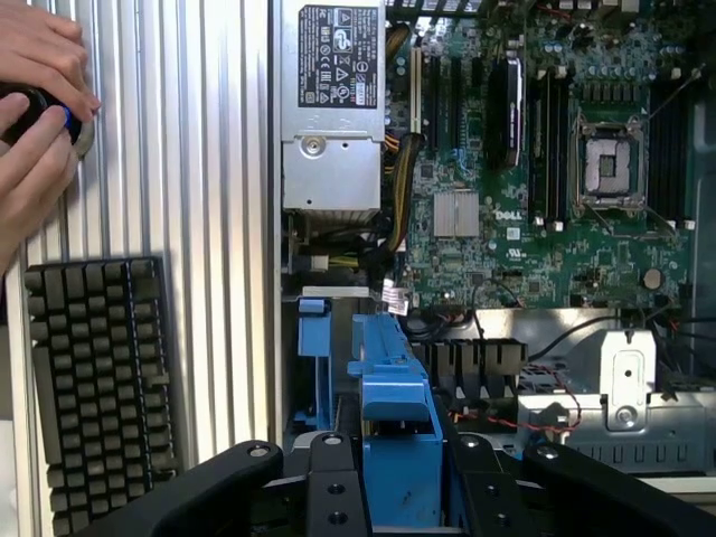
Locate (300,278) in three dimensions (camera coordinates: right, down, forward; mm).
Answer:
(-43, 3, 335)

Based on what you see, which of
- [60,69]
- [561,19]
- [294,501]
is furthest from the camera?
[561,19]

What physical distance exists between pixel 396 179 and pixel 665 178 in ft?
0.972

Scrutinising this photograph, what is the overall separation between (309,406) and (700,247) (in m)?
0.414

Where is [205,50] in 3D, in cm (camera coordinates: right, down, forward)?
(-15.3, -22.4, 43.9)

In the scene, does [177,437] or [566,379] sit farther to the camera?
[177,437]

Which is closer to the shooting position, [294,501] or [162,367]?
[294,501]

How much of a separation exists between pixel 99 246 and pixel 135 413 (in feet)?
0.559

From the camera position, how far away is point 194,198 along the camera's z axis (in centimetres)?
44.6

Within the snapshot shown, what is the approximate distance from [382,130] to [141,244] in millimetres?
293

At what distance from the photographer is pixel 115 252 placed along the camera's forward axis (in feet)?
1.455

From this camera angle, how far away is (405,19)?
0.426 m

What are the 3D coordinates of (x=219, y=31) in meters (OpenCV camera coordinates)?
(-0.138, -0.243, 0.439)

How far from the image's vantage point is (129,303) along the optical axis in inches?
16.49

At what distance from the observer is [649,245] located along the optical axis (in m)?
0.448

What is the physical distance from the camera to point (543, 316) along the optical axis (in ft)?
1.505

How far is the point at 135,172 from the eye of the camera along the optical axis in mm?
441

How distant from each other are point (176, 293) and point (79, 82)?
0.216m

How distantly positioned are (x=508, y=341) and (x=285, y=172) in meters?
0.239

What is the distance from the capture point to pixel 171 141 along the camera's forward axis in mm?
443

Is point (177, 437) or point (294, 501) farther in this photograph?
point (177, 437)

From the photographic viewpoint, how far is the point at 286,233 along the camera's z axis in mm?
305

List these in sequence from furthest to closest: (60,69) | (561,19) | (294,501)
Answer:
(561,19), (60,69), (294,501)
